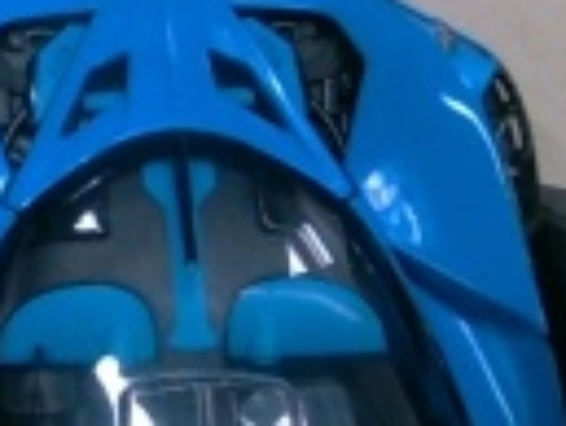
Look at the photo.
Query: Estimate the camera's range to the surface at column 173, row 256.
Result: 72 mm
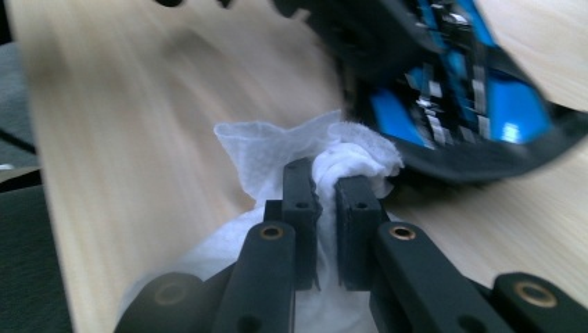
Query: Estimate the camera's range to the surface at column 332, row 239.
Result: 82 mm
